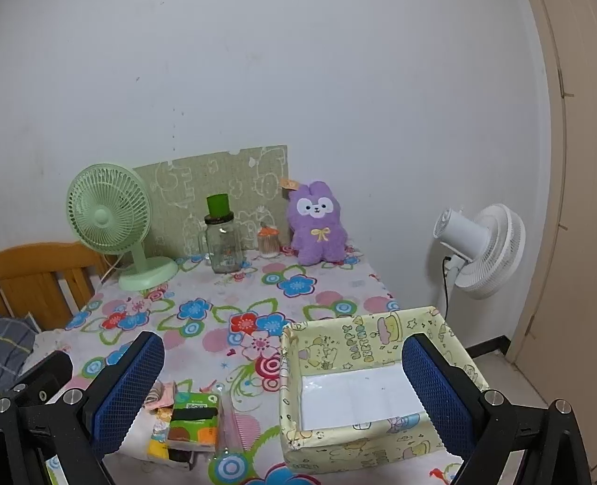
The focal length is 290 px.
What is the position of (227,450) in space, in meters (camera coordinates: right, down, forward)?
(-0.077, 0.234, 0.257)

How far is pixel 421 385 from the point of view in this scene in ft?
0.293

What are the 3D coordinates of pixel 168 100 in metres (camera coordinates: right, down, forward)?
(-0.338, -0.383, 0.644)

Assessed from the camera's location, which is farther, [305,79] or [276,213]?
[276,213]

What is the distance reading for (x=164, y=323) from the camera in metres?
0.500

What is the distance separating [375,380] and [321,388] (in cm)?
7.1

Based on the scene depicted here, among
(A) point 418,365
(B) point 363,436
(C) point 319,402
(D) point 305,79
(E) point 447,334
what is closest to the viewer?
(A) point 418,365

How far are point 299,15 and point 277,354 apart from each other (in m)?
0.806

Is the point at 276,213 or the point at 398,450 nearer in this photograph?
the point at 398,450

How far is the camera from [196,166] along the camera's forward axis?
0.722 metres

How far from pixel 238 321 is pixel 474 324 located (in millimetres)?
1071

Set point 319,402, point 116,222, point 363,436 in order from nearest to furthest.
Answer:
point 363,436 < point 319,402 < point 116,222

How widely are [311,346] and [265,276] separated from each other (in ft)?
1.104

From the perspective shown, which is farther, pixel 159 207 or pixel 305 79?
pixel 159 207

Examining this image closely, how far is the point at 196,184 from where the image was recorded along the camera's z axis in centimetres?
73.8

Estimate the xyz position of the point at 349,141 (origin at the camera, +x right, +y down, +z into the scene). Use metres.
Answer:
(0.140, -0.274, 0.748)

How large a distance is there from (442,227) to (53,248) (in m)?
1.188

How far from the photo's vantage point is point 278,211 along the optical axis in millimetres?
793

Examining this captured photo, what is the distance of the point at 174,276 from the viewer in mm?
685

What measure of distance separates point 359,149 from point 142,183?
1.838ft

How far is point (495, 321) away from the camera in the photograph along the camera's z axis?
1.079 metres

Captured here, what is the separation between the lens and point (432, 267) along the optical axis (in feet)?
3.020

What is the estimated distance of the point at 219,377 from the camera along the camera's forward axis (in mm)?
370
